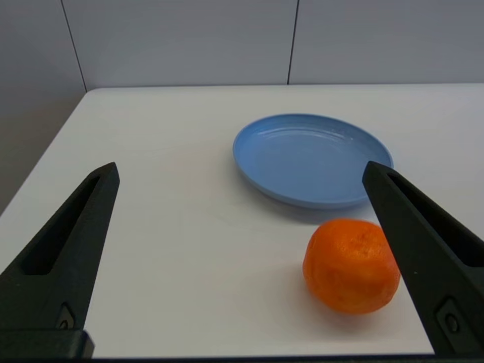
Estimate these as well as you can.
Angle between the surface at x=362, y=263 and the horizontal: 28 deg
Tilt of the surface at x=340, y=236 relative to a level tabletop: 18 deg
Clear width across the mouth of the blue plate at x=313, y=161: 7 in
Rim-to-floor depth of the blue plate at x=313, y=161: 1 in
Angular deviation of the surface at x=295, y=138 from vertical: 81 deg
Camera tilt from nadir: 50 deg
